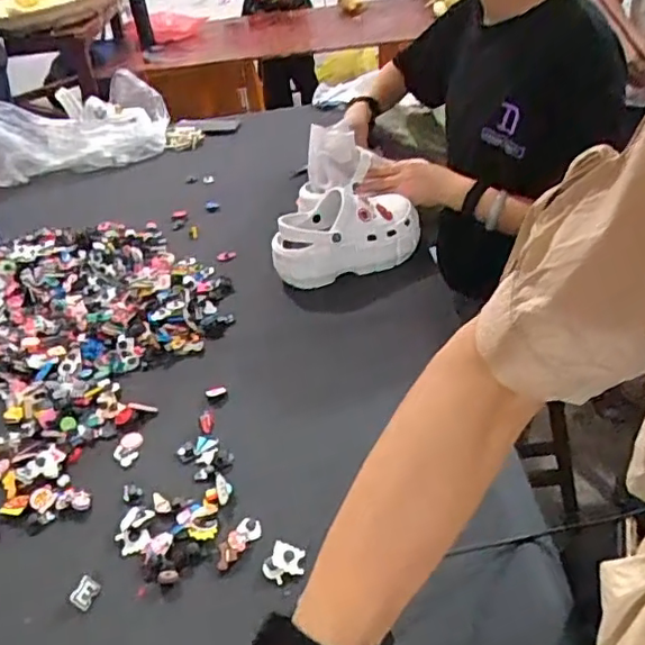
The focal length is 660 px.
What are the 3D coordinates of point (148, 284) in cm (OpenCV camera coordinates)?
(-27.8, -6.0, 106.3)

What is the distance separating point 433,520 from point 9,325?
862mm

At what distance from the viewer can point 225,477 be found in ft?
2.408

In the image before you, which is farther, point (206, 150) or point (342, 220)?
point (206, 150)

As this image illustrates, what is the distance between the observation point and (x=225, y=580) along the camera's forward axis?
634mm

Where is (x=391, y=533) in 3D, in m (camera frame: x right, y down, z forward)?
(0.036, 0.108, 0.342)

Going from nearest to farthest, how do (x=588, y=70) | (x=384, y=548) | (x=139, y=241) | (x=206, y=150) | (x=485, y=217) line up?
(x=384, y=548)
(x=588, y=70)
(x=485, y=217)
(x=139, y=241)
(x=206, y=150)

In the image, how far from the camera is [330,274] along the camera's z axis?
1027 millimetres

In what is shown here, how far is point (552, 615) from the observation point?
57.9 centimetres

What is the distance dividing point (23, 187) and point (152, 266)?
1.931 ft

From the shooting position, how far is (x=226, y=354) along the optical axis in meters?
0.933

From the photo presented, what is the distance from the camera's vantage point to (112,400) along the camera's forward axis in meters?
0.851

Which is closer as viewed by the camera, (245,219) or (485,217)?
(485,217)

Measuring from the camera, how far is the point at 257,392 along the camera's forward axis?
84.5 centimetres

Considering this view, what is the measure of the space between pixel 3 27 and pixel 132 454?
2.206 metres

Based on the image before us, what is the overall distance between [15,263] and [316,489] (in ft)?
2.314

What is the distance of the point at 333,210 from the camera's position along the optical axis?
1029 millimetres

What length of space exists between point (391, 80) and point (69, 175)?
2.495 feet

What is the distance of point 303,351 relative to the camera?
93.5 centimetres

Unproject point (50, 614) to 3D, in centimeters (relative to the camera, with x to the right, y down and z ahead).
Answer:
(-25.7, 27.5, 62.7)

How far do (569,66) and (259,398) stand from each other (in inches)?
25.26

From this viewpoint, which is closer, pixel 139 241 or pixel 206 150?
pixel 139 241

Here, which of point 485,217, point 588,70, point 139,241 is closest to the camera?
point 588,70
